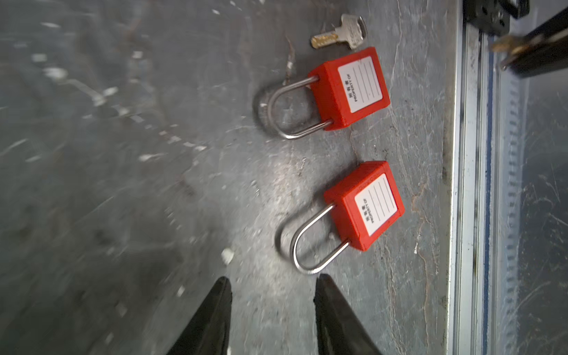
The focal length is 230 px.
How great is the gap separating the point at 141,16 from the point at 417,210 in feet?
0.761

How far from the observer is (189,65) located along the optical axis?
0.385 feet

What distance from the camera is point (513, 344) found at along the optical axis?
28.0 cm

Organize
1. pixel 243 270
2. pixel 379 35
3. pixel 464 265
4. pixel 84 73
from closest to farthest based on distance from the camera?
pixel 84 73
pixel 243 270
pixel 379 35
pixel 464 265

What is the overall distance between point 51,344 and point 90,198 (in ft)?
0.191

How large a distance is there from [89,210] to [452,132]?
0.286m

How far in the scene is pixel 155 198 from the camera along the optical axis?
0.372 ft

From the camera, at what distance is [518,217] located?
0.933 ft

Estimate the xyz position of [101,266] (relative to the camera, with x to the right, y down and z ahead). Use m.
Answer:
(-0.083, 0.037, 0.105)

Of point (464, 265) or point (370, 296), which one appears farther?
point (464, 265)

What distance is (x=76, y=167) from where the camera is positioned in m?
0.098

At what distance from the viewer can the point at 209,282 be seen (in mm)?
127

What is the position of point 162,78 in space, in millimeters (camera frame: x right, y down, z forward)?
(-62, -47, 112)

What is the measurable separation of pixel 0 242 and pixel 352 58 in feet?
0.620

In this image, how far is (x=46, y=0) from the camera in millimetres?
90

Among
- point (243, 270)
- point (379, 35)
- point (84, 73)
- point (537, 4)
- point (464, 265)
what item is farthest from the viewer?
point (537, 4)

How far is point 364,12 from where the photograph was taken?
0.566 ft

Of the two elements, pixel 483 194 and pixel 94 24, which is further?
pixel 483 194

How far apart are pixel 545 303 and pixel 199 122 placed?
1.491ft

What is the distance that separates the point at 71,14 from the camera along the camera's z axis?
3.70 inches

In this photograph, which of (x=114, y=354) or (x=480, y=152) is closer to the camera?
(x=114, y=354)

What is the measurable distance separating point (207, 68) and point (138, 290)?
0.110m

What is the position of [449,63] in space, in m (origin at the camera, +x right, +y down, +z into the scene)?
(0.158, -0.103, 0.225)
